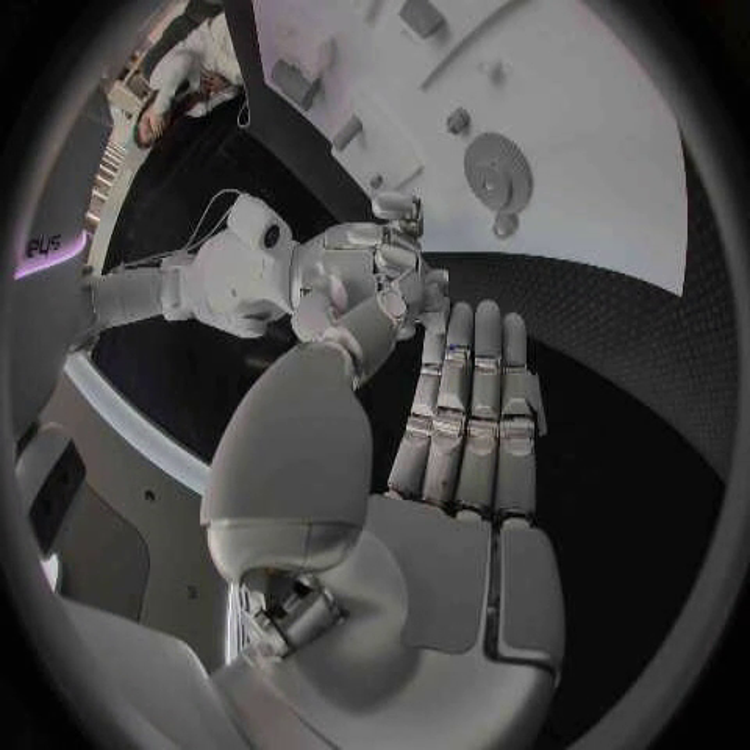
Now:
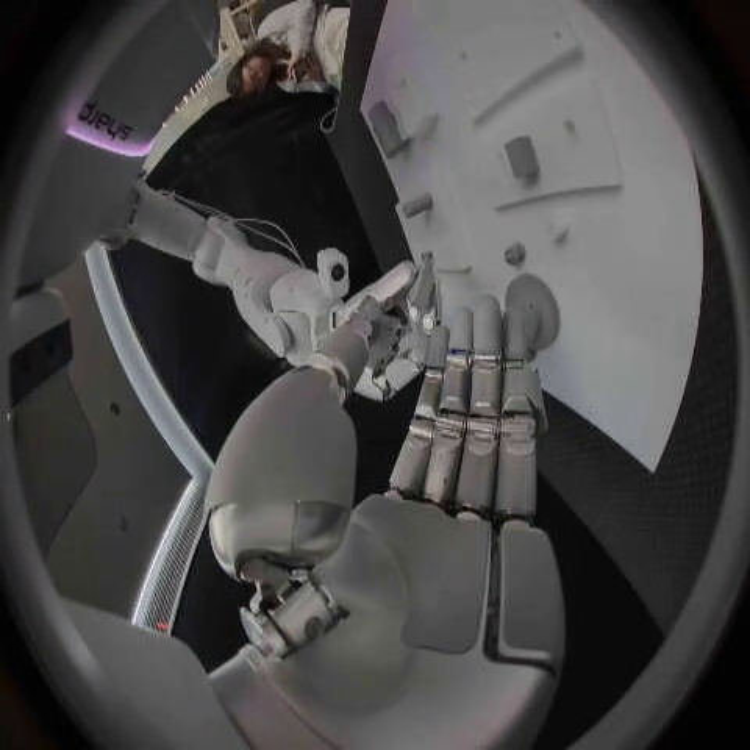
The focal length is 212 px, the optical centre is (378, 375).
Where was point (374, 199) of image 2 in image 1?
[310, 159]
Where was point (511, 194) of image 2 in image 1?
[430, 61]
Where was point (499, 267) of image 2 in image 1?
[448, 145]
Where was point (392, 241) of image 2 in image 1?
[341, 188]
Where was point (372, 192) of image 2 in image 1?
[307, 154]
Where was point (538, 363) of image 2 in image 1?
[522, 227]
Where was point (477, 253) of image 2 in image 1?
[421, 146]
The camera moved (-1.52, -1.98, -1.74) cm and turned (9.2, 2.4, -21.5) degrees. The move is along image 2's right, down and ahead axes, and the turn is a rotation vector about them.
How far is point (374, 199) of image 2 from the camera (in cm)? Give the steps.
In image 1: (310, 159)
Lens distortion: too large to triangulate
Estimated depth ~ 43.9 cm
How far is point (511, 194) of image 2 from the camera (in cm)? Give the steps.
In image 1: (430, 61)
Lens distortion: too large to triangulate
Estimated depth ~ 12.6 cm
